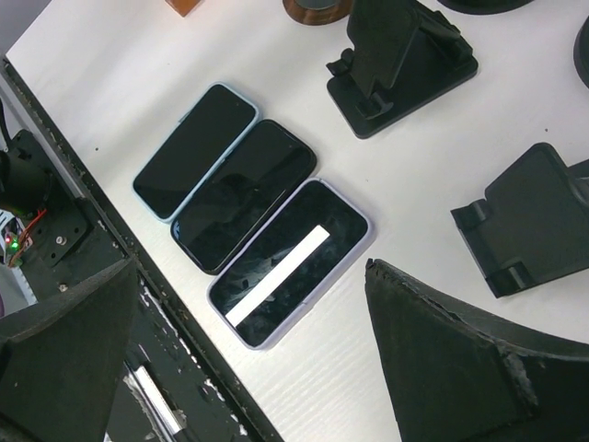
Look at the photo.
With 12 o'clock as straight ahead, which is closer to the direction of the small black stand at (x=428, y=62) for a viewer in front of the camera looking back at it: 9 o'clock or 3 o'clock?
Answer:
9 o'clock
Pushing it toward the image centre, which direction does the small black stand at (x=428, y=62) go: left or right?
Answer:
left
